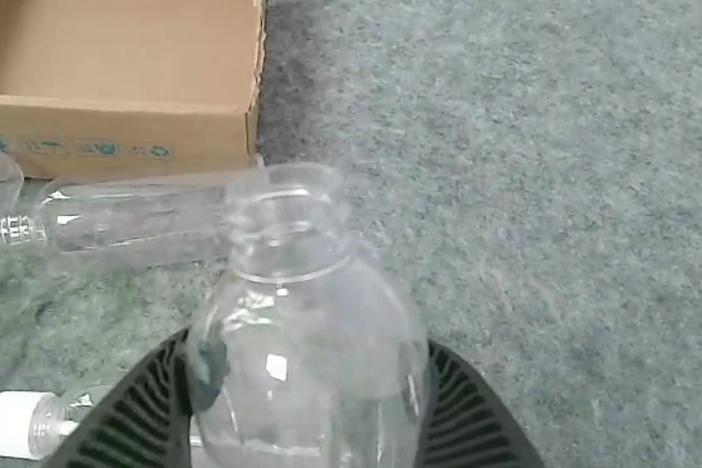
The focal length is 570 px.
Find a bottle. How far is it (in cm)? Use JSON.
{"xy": [307, 344], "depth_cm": 12.0}
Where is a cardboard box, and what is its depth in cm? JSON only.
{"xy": [86, 59], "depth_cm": 31.7}
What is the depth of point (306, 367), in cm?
11.9
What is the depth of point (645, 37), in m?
0.324
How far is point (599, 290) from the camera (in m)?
0.255
